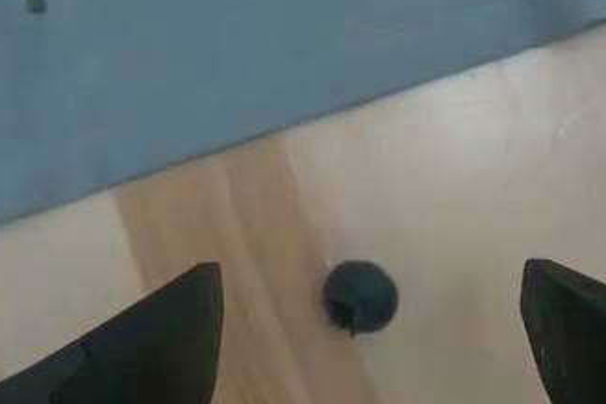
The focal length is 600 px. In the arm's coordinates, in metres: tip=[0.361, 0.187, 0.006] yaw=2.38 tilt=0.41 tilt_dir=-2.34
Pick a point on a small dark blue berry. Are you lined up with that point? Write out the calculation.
Small dark blue berry: pixel (362, 297)
Going straight down, the gripper lands at: (369, 274)
Gap right in the picture: about -0.001 m
Gap up in the picture: about -0.005 m
Picture right, in the arm's axes = (cos(yaw), sin(yaw)) = (cos(2.38), sin(2.38)) = (-0.724, 0.690)
Picture up, in the arm's axes = (-sin(yaw), cos(yaw)) = (-0.690, -0.724)
Move = gap right * picture right + gap up * picture up = -0.001 * (-0.724, 0.690) + (-0.005) * (-0.690, -0.724) = (0.004, 0.003) m
New position = tip + move = (0.361, 0.187) + (0.004, 0.003) = (0.365, 0.190) m
Distance to move = sqrt(0.004^2 + 0.003^2) = 0.005 m
Lined up (within 0.02 m)? 0.005 < 0.02, so yes
